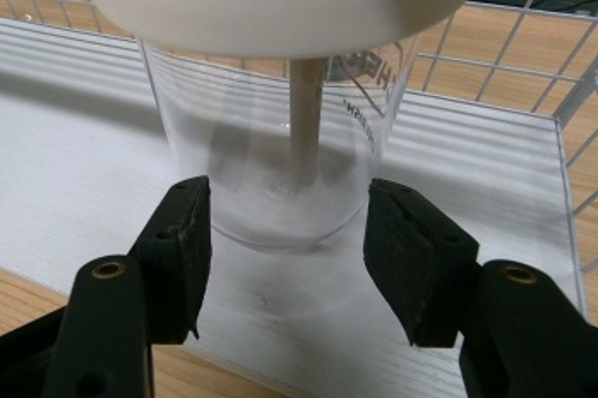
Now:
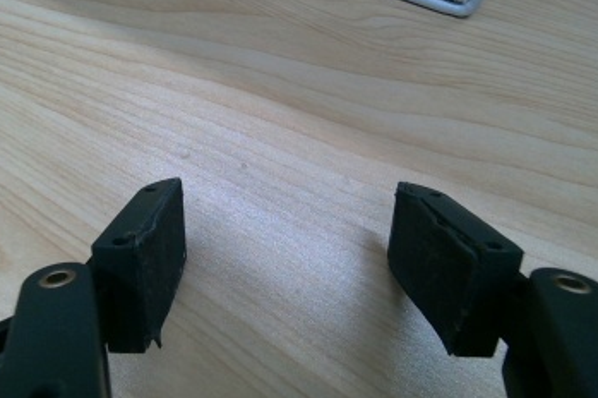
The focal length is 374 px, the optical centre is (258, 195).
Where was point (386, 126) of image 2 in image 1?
out of view
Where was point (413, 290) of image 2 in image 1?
on the gripper
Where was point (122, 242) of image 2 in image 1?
on the gripper
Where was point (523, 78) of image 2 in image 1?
out of view
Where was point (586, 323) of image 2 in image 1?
on the gripper
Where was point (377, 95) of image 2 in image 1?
out of view
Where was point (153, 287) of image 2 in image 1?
on the gripper
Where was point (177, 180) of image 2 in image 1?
on the gripper
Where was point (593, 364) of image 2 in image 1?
on the gripper
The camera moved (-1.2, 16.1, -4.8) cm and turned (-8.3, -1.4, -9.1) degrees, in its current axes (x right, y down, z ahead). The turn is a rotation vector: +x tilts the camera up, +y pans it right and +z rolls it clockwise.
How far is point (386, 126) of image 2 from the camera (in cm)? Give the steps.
Same point in image 1: out of view, so can't triangulate
Estimated depth ≈ 13.0 cm
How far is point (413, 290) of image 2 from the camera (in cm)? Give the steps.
Same point in image 1: it moves with the camera, so can't triangulate
Estimated depth ≈ 8.5 cm
